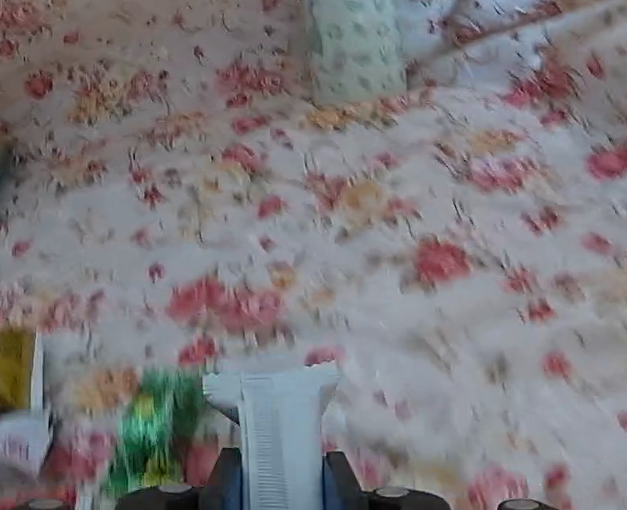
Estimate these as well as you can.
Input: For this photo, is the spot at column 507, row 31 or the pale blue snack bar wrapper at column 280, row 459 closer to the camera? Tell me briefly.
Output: The pale blue snack bar wrapper at column 280, row 459, I think.
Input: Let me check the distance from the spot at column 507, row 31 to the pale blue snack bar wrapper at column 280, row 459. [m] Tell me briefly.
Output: Roughly 0.309 m.
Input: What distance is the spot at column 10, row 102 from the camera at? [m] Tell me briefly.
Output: I'd say 0.444 m.
